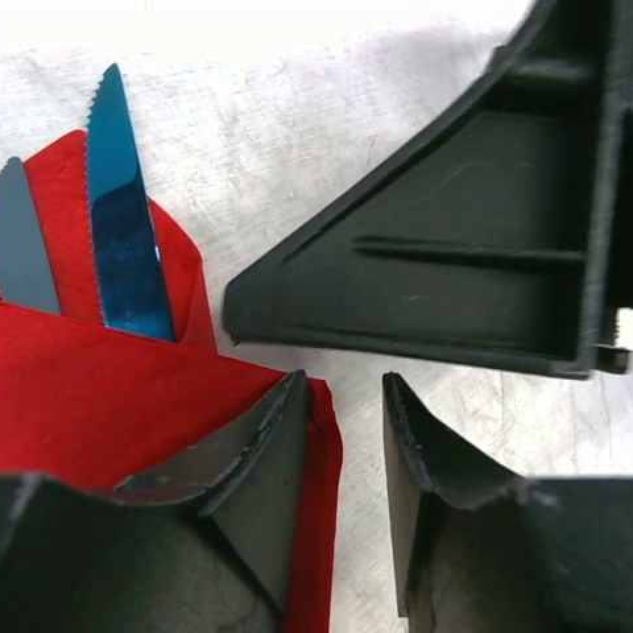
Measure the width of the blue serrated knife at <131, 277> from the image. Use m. 0.017
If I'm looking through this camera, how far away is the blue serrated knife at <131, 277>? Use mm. 158
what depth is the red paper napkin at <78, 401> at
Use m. 0.144
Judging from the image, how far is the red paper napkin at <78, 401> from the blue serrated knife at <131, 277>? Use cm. 3.9
